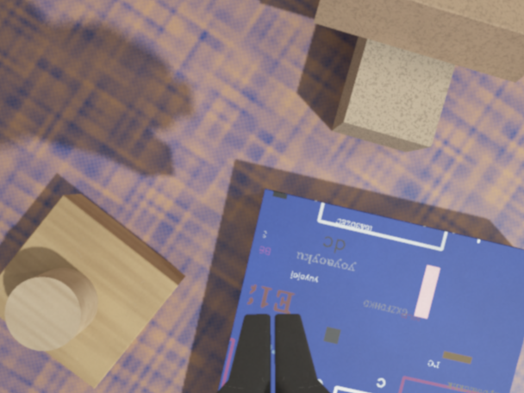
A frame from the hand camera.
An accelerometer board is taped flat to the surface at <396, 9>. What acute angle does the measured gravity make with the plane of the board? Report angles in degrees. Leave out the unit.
18

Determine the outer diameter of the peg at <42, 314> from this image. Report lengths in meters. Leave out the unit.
0.032

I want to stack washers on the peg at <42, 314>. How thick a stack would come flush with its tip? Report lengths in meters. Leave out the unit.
0.019

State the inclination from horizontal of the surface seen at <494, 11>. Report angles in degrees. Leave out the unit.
18

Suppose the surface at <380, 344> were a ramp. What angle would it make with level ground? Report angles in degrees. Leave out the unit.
0

